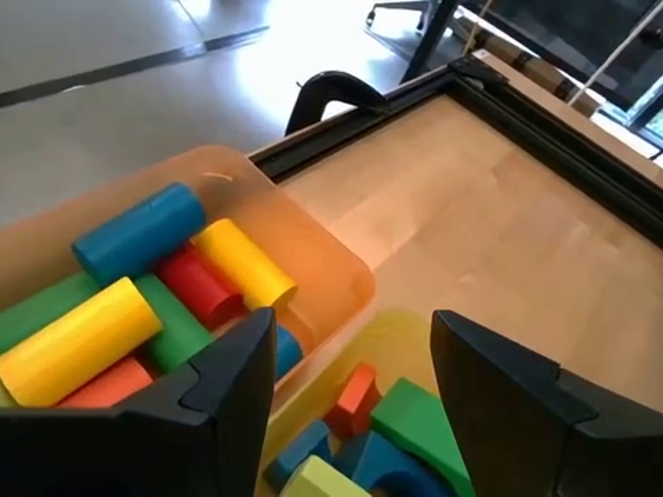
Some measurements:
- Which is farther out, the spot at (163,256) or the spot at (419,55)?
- The spot at (419,55) sits farther back.
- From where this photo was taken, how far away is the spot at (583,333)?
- Maybe 1.2 feet.
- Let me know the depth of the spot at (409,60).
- About 8.6 feet.
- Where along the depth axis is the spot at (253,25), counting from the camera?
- About 7.6 feet from the camera.
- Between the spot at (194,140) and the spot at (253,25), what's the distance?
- About 3.4 feet.
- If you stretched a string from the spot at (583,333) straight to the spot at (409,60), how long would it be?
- Roughly 8.4 feet in a straight line.
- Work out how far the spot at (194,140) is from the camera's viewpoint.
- Roughly 5.4 feet.
